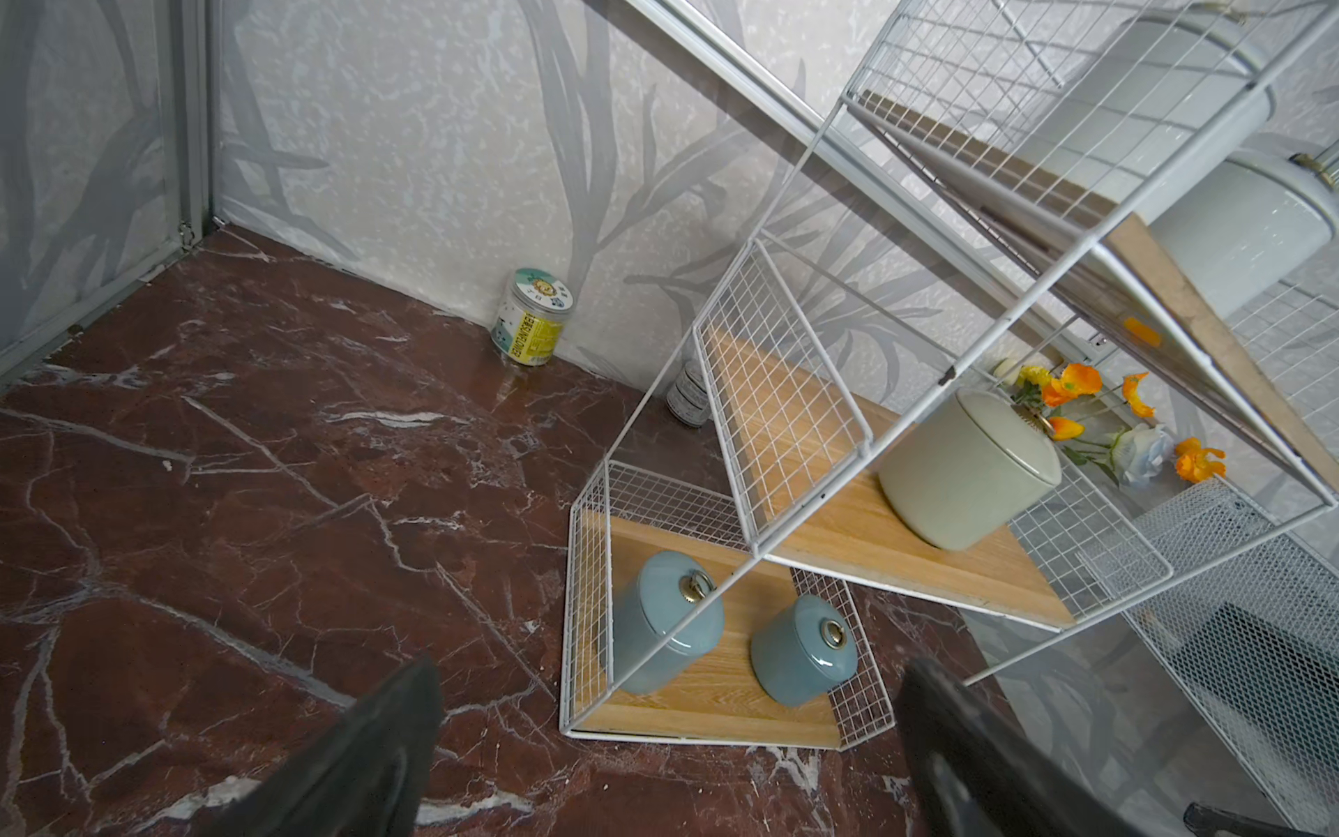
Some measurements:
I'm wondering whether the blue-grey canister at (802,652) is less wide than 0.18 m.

Yes

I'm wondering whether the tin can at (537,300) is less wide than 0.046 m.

No

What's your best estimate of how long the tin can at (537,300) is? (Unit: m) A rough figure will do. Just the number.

0.11

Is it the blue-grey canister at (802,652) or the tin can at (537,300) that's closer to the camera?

blue-grey canister

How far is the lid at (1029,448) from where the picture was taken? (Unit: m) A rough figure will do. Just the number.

0.27

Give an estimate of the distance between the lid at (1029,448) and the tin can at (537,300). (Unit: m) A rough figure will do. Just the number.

0.49

